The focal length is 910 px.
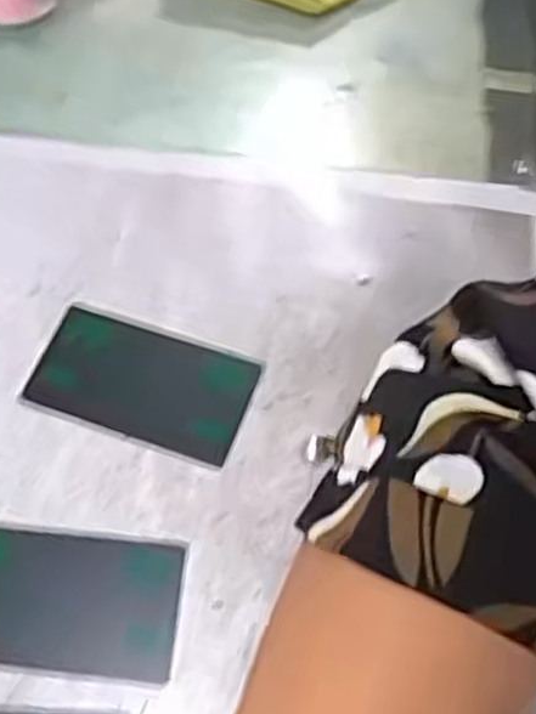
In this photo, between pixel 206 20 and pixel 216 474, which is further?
pixel 206 20

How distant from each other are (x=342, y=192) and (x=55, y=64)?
0.164 metres

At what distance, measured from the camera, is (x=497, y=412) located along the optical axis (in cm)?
22.8

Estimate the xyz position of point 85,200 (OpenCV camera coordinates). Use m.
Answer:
(-0.083, -0.071, 0.405)

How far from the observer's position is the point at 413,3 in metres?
0.485

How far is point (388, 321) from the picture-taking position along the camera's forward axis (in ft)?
1.227

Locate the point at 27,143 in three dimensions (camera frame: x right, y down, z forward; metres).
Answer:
(-0.115, -0.102, 0.426)

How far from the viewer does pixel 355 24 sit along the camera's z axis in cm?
47.4

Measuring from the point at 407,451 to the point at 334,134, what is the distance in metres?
0.235

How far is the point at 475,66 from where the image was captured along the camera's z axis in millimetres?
462

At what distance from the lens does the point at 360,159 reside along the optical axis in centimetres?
42.6

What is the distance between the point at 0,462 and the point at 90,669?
0.086 metres

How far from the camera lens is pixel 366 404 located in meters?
0.262

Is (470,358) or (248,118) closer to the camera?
(470,358)

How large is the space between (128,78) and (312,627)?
310 mm

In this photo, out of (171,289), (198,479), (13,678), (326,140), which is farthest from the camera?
(326,140)

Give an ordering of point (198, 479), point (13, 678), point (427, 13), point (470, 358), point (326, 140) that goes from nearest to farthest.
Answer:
point (470, 358)
point (13, 678)
point (198, 479)
point (326, 140)
point (427, 13)

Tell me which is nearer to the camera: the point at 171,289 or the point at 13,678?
the point at 13,678

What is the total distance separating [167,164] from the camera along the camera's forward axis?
0.418 m

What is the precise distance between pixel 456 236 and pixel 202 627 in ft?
0.654

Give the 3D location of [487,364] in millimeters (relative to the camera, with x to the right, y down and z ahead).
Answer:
(57, 2, 240)

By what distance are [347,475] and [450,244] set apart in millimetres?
169

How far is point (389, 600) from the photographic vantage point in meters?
0.231
